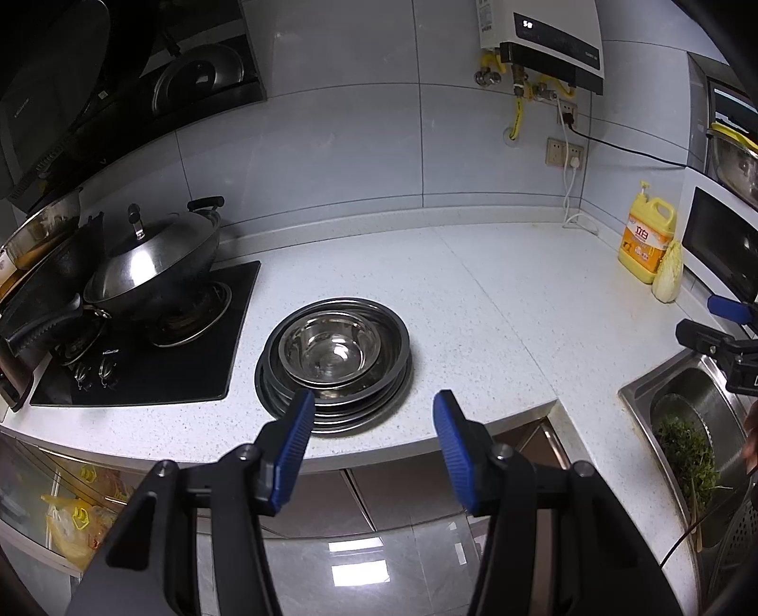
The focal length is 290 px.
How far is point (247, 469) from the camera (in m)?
0.069
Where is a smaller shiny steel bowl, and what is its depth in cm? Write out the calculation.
Pixel: (325, 349)
Edges: (280, 360), (379, 335)
Apparent size = √((379 − 280)² + (360 − 335)²) = 102 px
Real size ≈ 13.4 cm
Distance from the camera = focal length × real size ÷ apparent size = 290 × 13.4 ÷ 102 = 38.1 cm
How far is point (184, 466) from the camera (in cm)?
29.0
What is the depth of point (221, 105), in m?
0.449
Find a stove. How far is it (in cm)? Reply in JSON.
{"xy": [180, 358], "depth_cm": 43.3}
